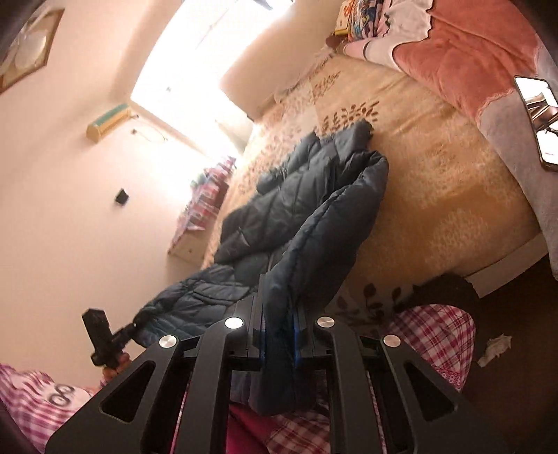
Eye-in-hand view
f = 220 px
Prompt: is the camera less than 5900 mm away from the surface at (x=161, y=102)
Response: yes

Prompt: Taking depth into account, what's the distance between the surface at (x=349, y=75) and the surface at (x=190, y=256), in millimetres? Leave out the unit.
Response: 1921

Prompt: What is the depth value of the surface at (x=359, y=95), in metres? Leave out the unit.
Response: 0.570

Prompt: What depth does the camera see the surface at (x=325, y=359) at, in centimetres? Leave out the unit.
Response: 6.6

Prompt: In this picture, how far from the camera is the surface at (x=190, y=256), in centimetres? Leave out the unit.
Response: 195.7

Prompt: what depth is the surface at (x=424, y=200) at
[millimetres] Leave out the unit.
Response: 253

